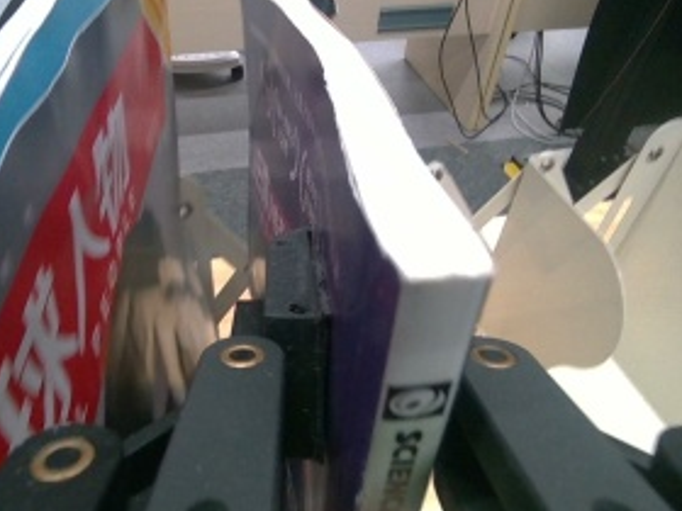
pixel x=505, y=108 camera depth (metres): 1.875
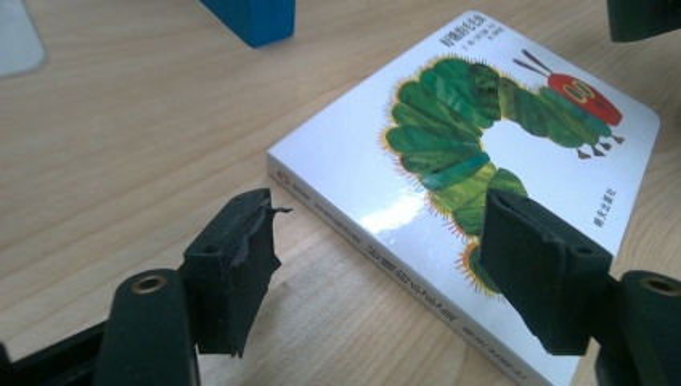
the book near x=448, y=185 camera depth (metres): 0.144
